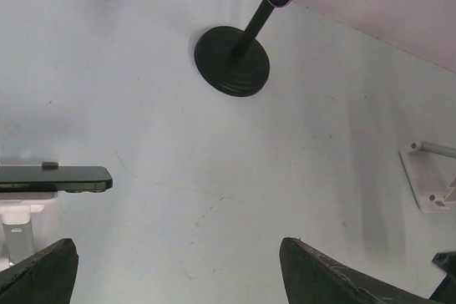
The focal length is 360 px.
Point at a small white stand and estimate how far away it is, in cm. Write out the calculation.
Location: (437, 194)
Opposite edges: (448, 210), (454, 148)
Apparent size = sqrt((454 - 448)^2 + (210 - 148)^2) = 62 px
Real size ≈ 9.0 cm
Distance from the camera = focal length * real size / apparent size = 360 * 9.0 / 62 = 52.3 cm
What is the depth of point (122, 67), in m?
0.46
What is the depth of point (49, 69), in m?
0.43
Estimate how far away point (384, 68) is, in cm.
62.3
